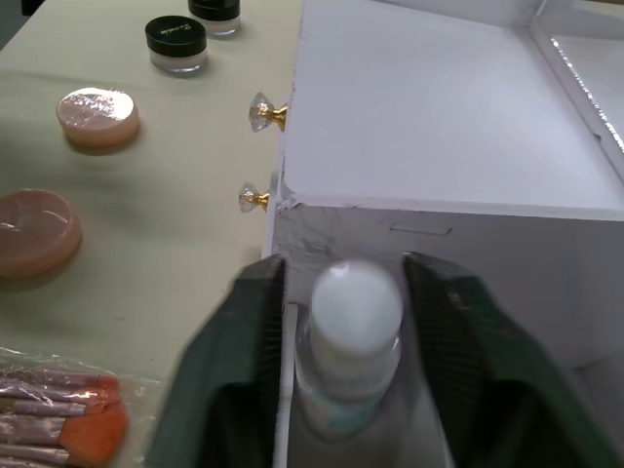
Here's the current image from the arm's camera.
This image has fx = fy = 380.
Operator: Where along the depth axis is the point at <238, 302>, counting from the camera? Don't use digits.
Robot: Seven centimetres
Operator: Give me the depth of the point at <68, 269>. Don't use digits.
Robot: Twenty centimetres
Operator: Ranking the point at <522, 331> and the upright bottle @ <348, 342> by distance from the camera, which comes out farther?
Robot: The upright bottle @ <348, 342>
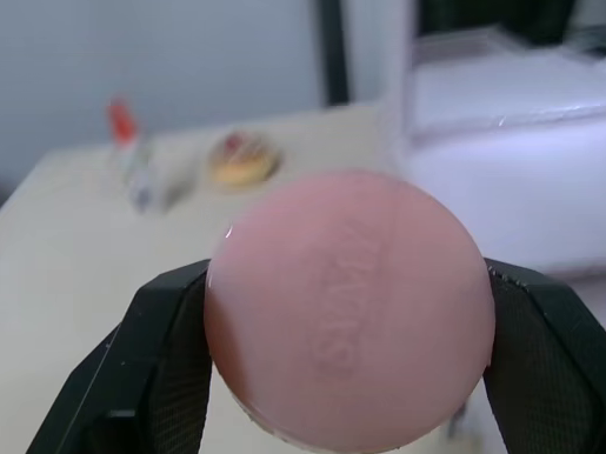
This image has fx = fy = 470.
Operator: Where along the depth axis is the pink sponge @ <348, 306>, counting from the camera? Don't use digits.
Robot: Eight centimetres
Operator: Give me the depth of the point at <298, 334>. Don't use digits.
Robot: Eight centimetres
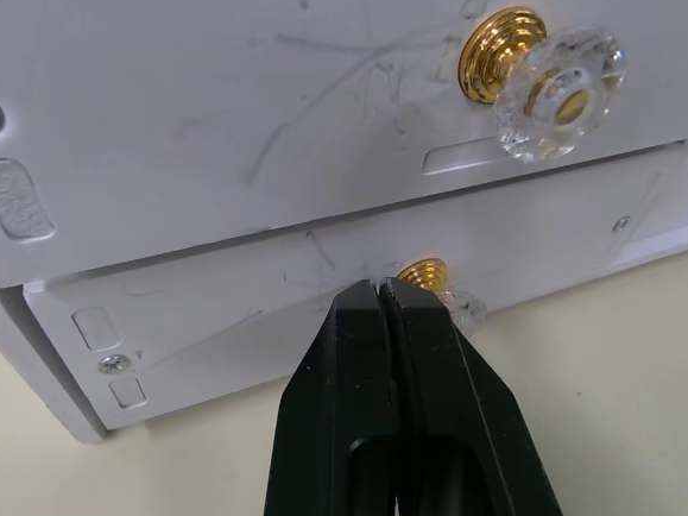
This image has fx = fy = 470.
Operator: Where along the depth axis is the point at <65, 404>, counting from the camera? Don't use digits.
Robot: Ten centimetres
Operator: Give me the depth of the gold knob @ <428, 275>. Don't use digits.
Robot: Eleven centimetres
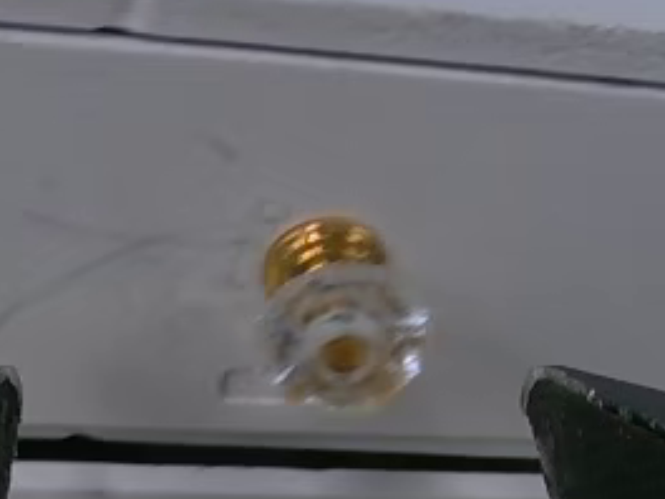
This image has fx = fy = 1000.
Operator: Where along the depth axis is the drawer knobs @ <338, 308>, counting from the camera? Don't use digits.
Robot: Eleven centimetres
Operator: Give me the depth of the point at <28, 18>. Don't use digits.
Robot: Ten centimetres
